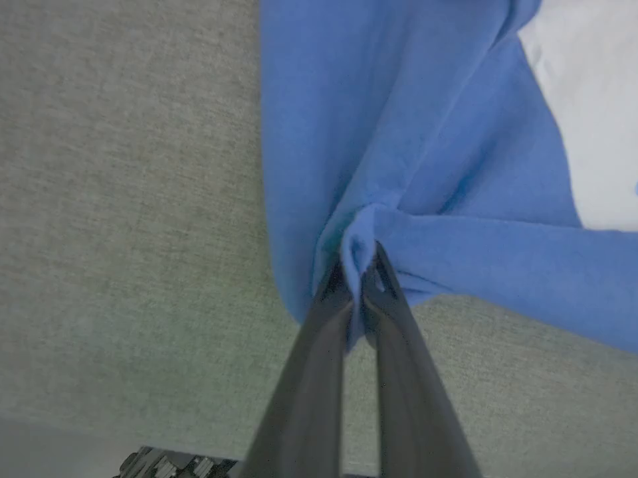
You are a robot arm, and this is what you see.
Input: How far back from the lens is the spot at <537, 429>? Roughly is fine.
Output: 157 mm
Input: Tell me the distance from the viewpoint to the spot at <248, 200>. Roughly is fine.
Output: 128 mm
Input: How much distance separates the camera from the spot at <242, 270>? Roughly is fine.
Output: 133 mm
Input: What is the Euclidean distance between the spot at <10, 228> and the spot at <98, 287>? Roughly is fine.
Output: 37 mm
Input: What distance is the spot at <205, 196> from the camera at? Roughly is fine.
Output: 128 mm
Input: Please give distance of the spot at <248, 200> from the spot at <537, 429>. Roughly is fine.
Output: 180 mm
